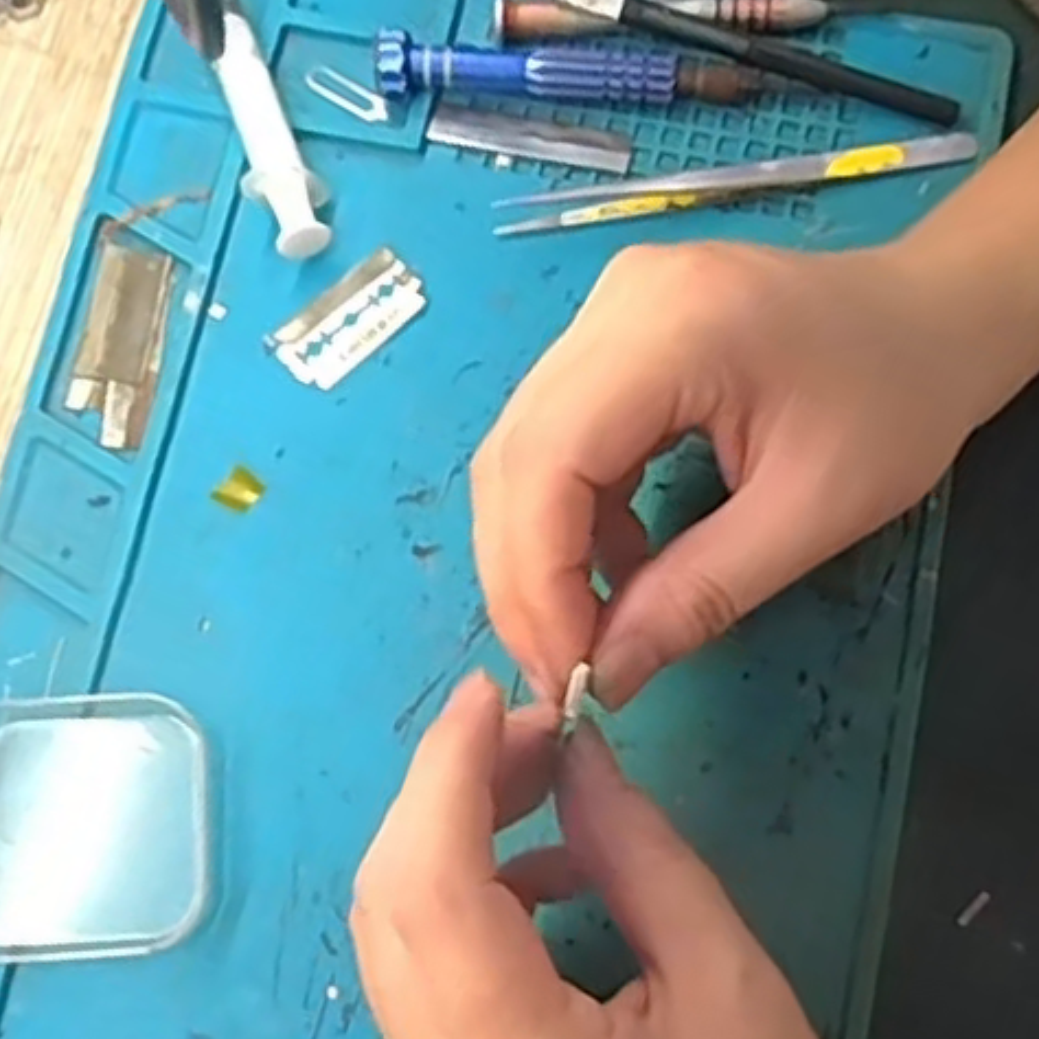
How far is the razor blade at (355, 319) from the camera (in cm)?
34.1
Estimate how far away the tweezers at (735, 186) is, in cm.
34.4
